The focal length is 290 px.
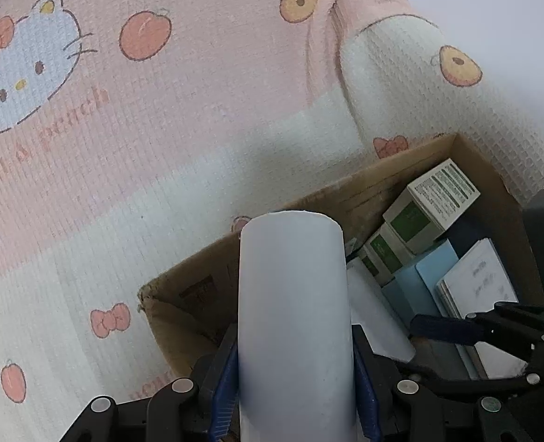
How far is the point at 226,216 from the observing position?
0.366m

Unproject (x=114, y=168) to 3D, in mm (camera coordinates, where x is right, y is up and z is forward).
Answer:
(-225, 80, 363)

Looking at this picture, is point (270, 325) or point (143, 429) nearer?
point (143, 429)

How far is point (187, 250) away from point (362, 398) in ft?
0.972

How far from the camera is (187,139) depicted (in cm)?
40.9

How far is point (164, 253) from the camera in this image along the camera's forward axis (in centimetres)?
33.8

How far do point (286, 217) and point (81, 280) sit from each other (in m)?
0.338

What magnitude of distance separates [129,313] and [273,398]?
283mm

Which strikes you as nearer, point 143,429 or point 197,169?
point 143,429

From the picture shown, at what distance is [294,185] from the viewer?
393 millimetres

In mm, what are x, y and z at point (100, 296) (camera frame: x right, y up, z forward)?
(-218, -86, 307)

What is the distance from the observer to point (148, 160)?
15.15 inches

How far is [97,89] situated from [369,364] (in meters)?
0.425

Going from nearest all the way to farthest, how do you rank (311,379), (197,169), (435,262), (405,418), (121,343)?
(405,418)
(311,379)
(435,262)
(121,343)
(197,169)

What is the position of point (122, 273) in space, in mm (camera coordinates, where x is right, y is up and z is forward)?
(-190, -59, 324)

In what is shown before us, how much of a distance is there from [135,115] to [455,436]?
0.450m

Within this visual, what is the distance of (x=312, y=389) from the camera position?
0.080 meters

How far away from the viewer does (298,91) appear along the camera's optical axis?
435mm

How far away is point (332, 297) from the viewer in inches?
3.80

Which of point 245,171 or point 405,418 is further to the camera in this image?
point 245,171

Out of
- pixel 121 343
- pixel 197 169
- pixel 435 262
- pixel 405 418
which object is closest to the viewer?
pixel 405 418

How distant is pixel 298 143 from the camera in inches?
16.80

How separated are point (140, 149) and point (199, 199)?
12.1cm
